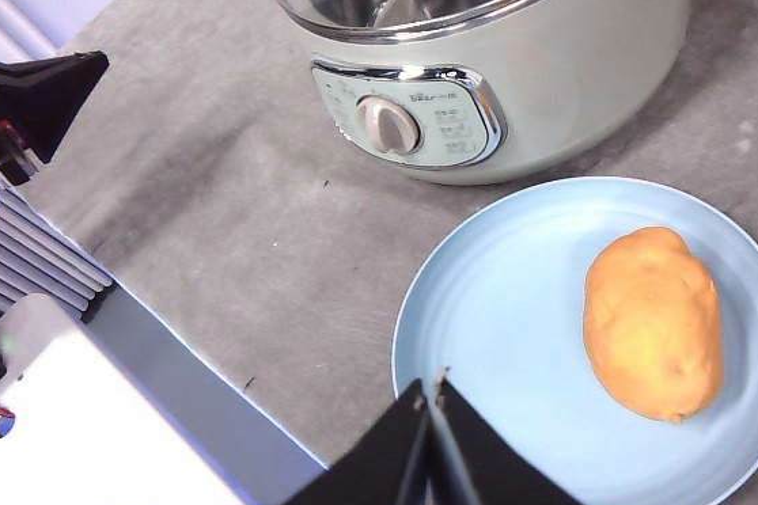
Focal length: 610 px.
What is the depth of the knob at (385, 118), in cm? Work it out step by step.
True size ≈ 3.8 cm
Endpoints: (371, 96), (406, 152)
Size in pixels = √((406 − 371)² + (152 − 96)²) = 66 px
Depth = focal length × true size / size in pixels = 610 × 3.8 / 66 = 35.1 cm
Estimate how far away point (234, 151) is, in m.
0.520
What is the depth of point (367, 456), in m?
0.094
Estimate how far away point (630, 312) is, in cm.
27.4
